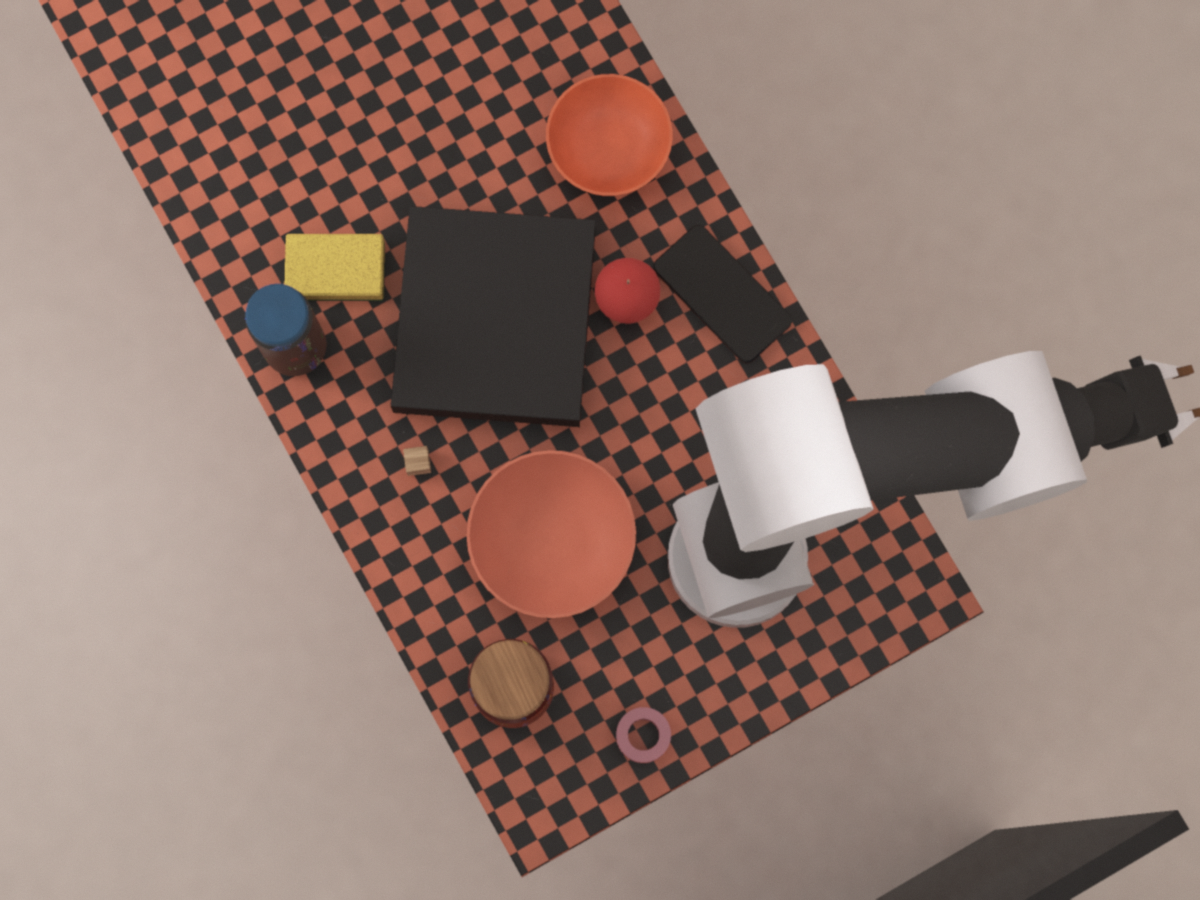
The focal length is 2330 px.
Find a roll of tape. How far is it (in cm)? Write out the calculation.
Position in the image: (656, 721)
Edges: (624, 715), (662, 753)
Size in the image = √((662 − 624)² + (753 − 715)²) = 54 px
Actual size ≈ 5.4 cm
Distance from the camera = focal length × actual size ÷ size in the image = 2330 × 5.4 ÷ 54 = 233.0 cm
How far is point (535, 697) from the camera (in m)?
2.263
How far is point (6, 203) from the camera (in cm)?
320.8
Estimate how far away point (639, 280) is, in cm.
237.3
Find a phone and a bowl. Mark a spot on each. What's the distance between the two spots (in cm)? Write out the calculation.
Phone: at (722, 294), depth ≈ 242.5 cm
Bowl: at (551, 534), depth ≈ 238.4 cm
Offset in the image plane ≈ 30.5 cm
Depth offset = 242.5 − 238.4 = 4.1 cm
Total distance = √(offset in the image plane² + depth offset²) = √(30.5² + 4.1²) = 30.8 cm
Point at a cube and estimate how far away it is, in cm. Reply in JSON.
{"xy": [417, 460], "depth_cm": 237.7}
